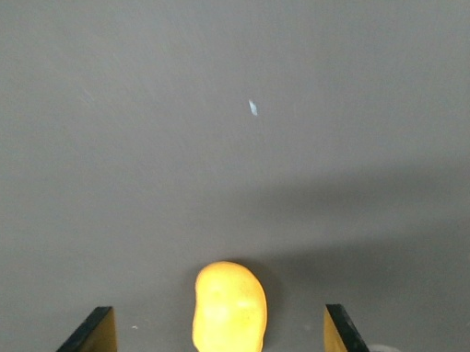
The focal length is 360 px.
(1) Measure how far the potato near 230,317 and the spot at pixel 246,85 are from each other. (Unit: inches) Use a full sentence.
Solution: Between the potato near 230,317 and the spot at pixel 246,85, the distance is 7.2 in.
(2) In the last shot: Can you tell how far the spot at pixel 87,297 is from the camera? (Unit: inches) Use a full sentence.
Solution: The spot at pixel 87,297 appears at a camera distance of 12.7 in.
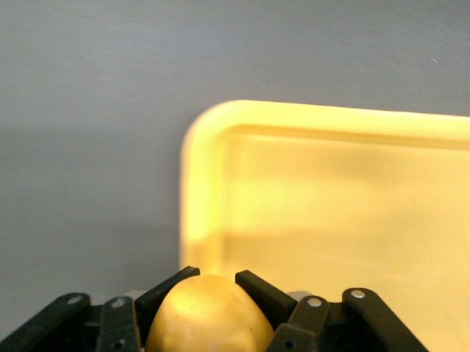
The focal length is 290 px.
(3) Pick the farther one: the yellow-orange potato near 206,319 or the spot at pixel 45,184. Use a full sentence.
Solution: Between the yellow-orange potato near 206,319 and the spot at pixel 45,184, the more distant from the lens is the spot at pixel 45,184.
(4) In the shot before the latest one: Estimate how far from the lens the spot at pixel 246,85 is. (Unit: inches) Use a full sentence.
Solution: From the look of it, the spot at pixel 246,85 is 11.5 in from the camera.
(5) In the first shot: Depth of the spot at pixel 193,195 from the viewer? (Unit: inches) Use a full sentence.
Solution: From the look of it, the spot at pixel 193,195 is 12.0 in from the camera.
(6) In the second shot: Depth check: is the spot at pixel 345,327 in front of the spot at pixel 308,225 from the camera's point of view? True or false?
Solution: True.
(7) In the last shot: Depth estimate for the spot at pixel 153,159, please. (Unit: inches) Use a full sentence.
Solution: The camera sees the spot at pixel 153,159 at a depth of 8.2 in.
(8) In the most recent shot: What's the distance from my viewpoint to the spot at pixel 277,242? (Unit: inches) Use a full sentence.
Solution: Seen from the camera, the spot at pixel 277,242 lies at a depth of 8.6 in.
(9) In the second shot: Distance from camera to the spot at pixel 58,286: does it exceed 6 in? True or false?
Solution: True.
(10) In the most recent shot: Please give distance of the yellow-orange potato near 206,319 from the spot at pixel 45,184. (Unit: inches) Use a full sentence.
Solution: From the yellow-orange potato near 206,319 to the spot at pixel 45,184 it is 7.3 in.
